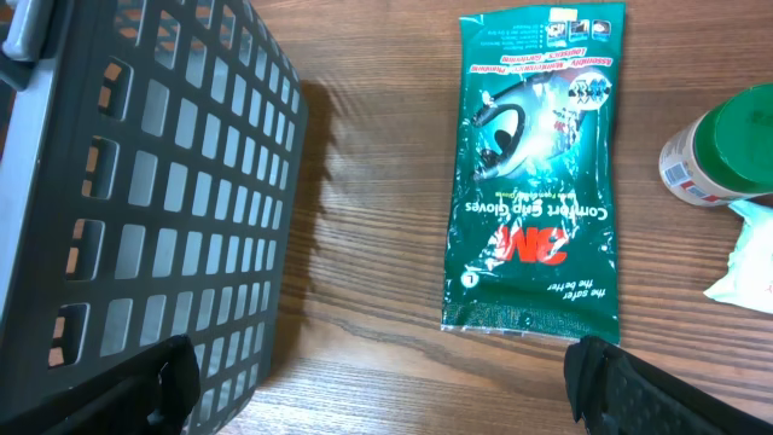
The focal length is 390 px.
Query: you need to point at the grey basket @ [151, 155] - up or down in your camera picture?
Result: Up
Query: How far is the packet @ [533, 239] beyond where the jaws currently end, along the gripper axis, in meters? Roughly is fine.
Result: Around 0.22 metres
Query: Left/right offset of the grey basket with respect to the end effector, in meters? Roughly is fine.
Result: Left: 0.12 metres
Query: Along the approach direction, how far is the grey basket past the fingertips, in meters? Roughly is fine.
Result: Around 0.12 metres
Query: Is the gripper currently to the right of the packet @ [533, 239], so that it must move left?
Result: No
